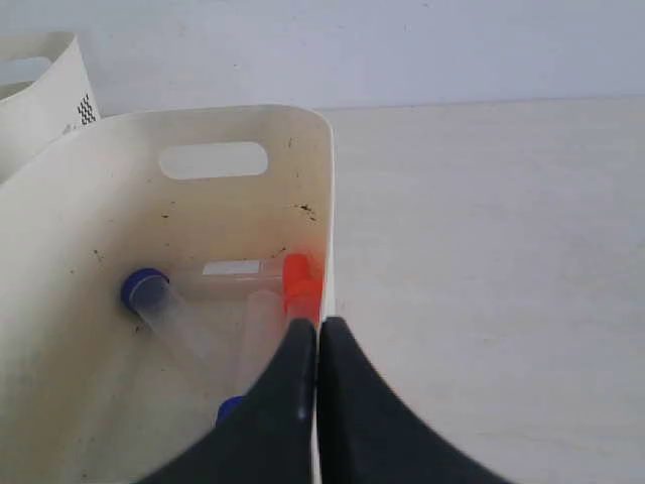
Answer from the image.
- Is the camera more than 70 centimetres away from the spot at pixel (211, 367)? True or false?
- False
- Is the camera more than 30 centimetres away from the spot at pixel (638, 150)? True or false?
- True
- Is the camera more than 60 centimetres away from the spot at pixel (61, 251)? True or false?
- False
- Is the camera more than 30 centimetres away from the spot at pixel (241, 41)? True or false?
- True
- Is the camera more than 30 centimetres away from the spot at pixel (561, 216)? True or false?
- True
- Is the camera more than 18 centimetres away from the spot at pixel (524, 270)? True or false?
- True
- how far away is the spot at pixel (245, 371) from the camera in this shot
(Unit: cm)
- 32.9 centimetres
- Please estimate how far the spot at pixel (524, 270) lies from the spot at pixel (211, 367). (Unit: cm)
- 24.1 centimetres
